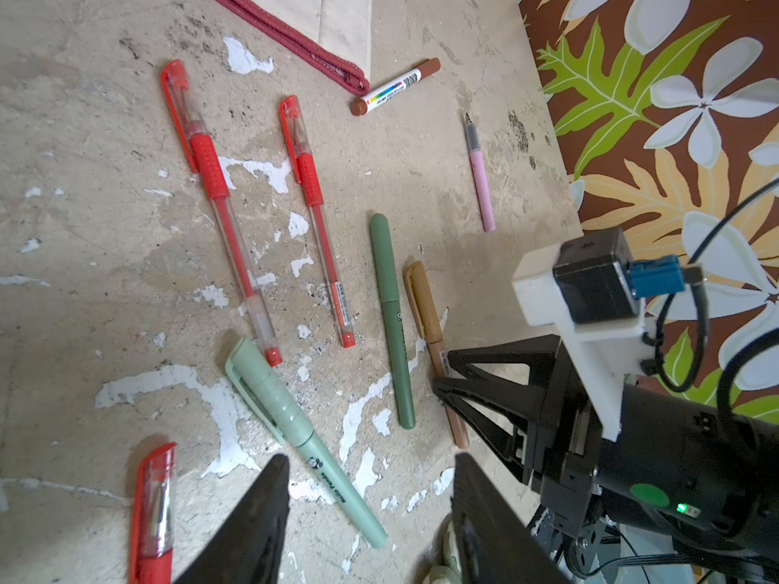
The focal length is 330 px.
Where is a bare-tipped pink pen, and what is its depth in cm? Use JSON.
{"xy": [476, 155], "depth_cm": 33.7}
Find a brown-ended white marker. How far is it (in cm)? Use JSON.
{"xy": [427, 67], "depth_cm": 30.5}
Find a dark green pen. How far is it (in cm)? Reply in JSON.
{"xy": [385, 266], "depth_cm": 22.2}
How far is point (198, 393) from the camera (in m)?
0.147
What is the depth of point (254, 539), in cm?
6.5
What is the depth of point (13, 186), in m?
0.121
